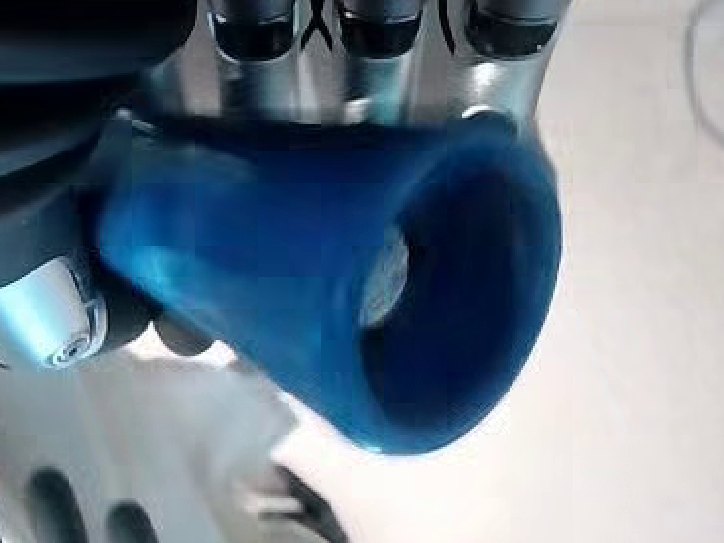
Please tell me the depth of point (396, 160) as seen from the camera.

approx. 3.0in

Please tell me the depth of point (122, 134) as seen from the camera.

approx. 5.4in

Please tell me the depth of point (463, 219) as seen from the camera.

approx. 3.8in

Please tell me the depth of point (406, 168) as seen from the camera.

approx. 3.0in

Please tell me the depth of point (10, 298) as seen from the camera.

approx. 3.5in

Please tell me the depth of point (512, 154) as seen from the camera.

approx. 3.5in

